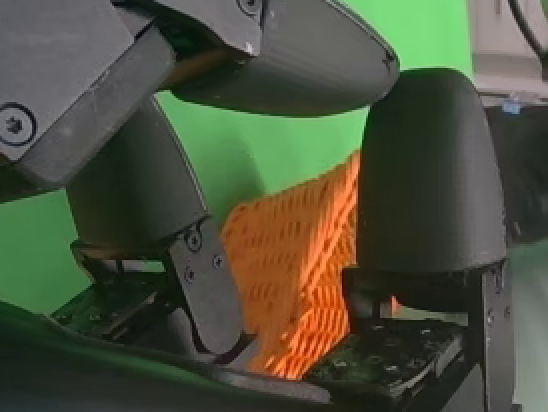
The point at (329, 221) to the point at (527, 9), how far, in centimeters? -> approx 208.5cm
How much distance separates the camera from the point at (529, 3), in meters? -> The camera is 2.267m from the point at (529, 3).
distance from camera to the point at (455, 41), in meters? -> I'd say 0.824m.
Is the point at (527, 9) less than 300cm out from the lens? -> Yes.
